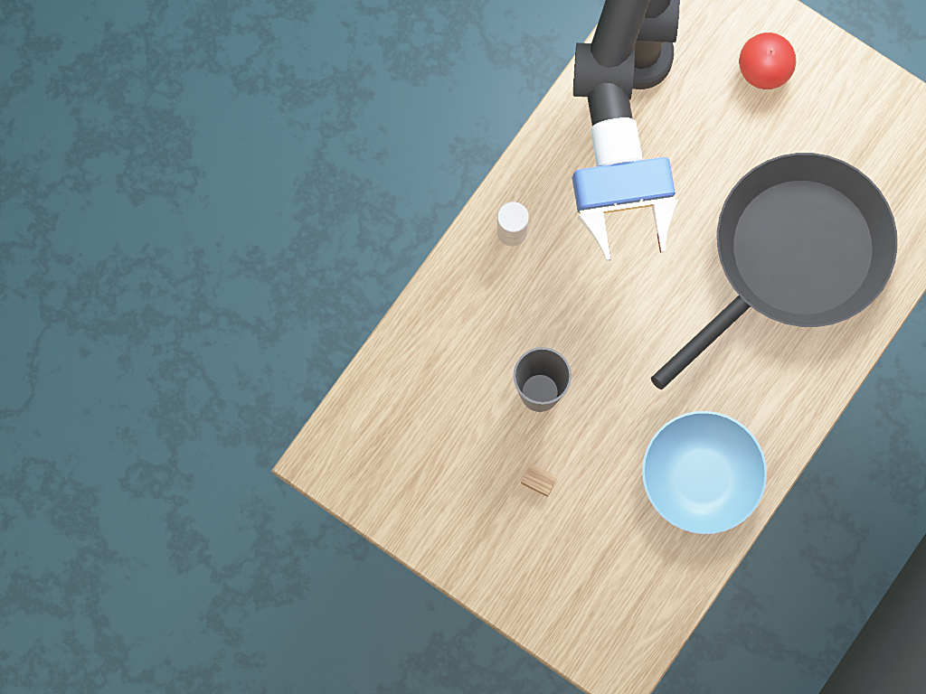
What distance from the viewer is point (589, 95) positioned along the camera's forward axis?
300.1cm

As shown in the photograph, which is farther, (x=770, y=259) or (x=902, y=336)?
(x=902, y=336)

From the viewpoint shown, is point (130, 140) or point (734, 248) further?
point (130, 140)

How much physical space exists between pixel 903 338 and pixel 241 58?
118.9 centimetres

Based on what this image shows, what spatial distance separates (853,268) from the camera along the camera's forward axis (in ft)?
10.294

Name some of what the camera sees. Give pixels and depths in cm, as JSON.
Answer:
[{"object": "bowl", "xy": [704, 472], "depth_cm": 308.0}, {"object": "cylinder", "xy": [512, 223], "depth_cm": 308.0}]

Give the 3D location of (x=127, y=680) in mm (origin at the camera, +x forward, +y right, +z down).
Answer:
(3698, -529, 527)

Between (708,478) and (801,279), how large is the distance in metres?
0.299

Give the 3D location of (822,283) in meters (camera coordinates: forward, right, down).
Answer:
(3.134, 0.481, -0.085)

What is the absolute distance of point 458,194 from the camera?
3865 millimetres

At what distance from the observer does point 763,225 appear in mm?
3151

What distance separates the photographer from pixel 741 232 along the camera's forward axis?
314.9cm

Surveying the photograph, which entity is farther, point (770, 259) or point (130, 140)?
point (130, 140)

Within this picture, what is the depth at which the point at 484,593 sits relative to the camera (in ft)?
10.011

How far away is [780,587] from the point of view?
3725 mm

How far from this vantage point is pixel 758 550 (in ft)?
12.262

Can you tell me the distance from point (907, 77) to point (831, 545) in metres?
0.873

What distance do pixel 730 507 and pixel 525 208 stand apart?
1.559ft
